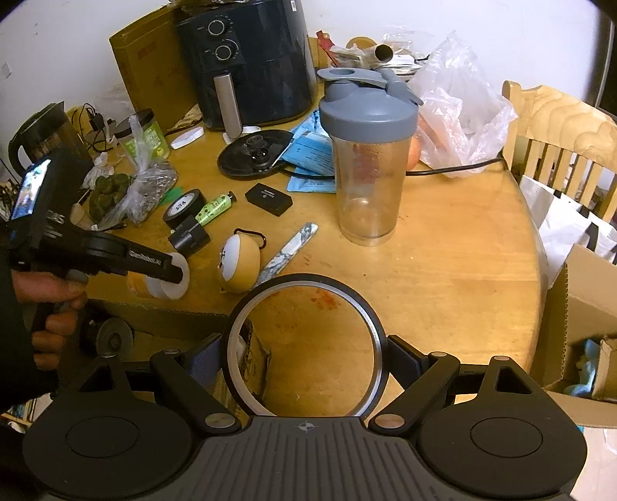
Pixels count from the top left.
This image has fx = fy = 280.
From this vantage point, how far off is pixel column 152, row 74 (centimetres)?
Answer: 46.6 cm
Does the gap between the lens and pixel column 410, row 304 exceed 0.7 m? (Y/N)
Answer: N
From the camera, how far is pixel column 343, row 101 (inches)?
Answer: 8.3 in
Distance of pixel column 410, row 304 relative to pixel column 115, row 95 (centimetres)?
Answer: 83.2 cm
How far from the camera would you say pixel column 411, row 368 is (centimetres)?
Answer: 10.0 cm
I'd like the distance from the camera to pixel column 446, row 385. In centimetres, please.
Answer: 7.2 cm
